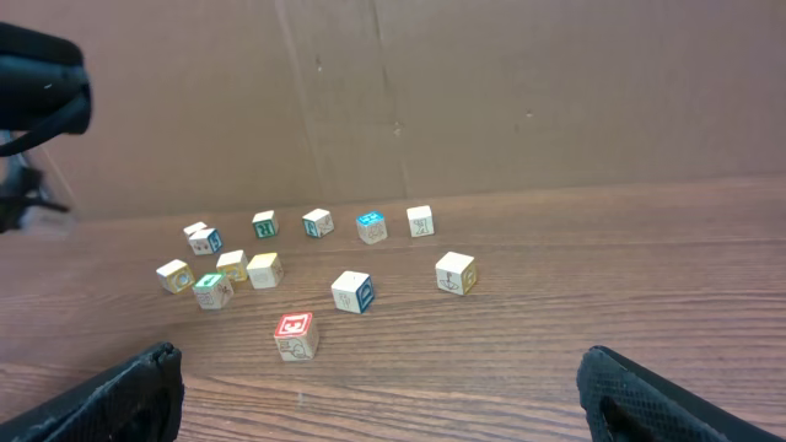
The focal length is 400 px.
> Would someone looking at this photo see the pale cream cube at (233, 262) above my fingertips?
Yes.
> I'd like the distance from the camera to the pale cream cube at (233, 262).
About 49.7 cm.
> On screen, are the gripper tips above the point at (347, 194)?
No.
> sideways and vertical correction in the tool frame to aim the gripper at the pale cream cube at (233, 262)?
Left 19.7 cm, down 18.3 cm.
